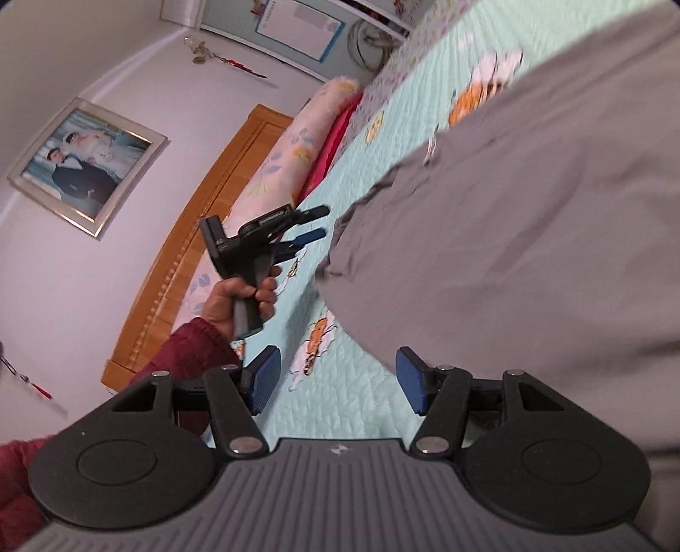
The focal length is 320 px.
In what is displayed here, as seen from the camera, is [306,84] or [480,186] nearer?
[480,186]

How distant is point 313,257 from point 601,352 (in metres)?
0.551

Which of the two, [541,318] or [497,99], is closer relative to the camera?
[541,318]

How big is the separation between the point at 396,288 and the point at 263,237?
250 mm

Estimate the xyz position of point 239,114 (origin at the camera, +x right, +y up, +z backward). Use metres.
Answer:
(-0.717, 1.140, -1.887)

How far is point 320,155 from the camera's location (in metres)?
1.311

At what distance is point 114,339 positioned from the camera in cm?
125.1

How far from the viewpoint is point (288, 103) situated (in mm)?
2116

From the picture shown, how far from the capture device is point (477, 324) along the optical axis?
145 mm

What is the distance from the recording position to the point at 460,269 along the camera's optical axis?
179mm

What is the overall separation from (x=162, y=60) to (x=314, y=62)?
1239mm

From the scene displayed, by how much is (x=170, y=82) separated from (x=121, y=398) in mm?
2464

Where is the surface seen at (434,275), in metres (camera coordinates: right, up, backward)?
(0.060, 0.003, -0.203)

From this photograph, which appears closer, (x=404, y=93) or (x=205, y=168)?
(x=404, y=93)

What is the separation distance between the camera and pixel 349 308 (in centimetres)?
31.3

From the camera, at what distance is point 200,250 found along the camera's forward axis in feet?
4.594

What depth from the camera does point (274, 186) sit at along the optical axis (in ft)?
3.762

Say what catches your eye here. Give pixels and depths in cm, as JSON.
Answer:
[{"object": "bedspread", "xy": [340, 403], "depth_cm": 24.9}, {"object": "dark red sleeve", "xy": [186, 352], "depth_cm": 39.0}, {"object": "framed photograph", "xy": [85, 163], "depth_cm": 130.3}, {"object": "grey garment", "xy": [531, 221], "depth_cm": 13.6}, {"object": "wooden headboard", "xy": [191, 254], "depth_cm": 137.7}]
